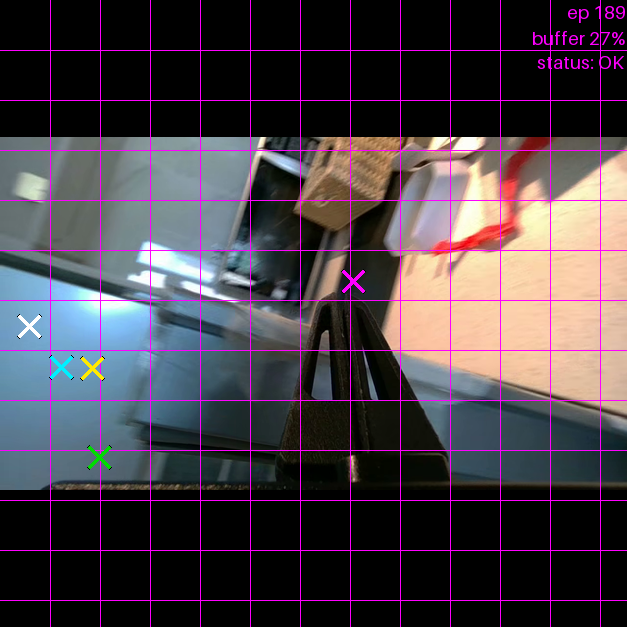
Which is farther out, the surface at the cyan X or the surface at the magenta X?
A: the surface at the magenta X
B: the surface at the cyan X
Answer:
A
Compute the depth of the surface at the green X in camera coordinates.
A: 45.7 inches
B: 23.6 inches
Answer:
B
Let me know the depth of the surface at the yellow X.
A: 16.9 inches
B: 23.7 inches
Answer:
B
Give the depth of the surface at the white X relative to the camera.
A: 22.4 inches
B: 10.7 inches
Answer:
A
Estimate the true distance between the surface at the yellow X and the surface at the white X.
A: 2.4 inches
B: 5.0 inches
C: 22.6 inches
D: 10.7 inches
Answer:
B
